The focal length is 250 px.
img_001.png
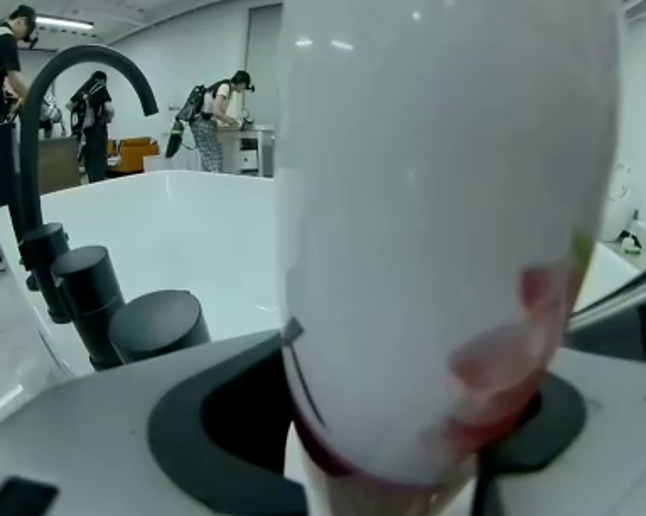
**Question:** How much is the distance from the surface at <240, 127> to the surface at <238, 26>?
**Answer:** 1.79 m

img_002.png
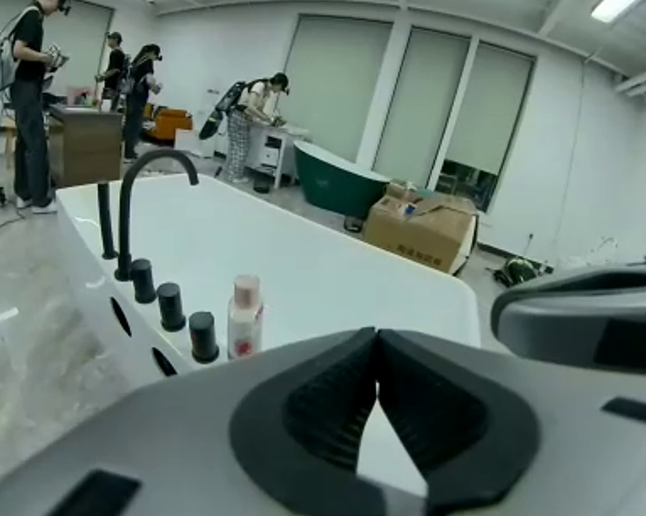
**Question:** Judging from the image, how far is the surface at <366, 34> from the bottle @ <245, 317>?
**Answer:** 4.04 m

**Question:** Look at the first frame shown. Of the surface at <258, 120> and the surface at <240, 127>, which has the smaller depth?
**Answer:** the surface at <240, 127>

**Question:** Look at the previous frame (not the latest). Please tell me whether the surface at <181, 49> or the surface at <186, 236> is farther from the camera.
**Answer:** the surface at <181, 49>

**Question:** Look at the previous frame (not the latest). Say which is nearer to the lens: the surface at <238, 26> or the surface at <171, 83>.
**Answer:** the surface at <238, 26>

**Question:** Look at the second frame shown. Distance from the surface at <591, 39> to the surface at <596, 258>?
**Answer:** 2.72 m

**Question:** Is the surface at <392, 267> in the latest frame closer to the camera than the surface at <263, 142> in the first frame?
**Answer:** yes

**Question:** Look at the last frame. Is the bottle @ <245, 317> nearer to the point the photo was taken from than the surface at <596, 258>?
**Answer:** yes

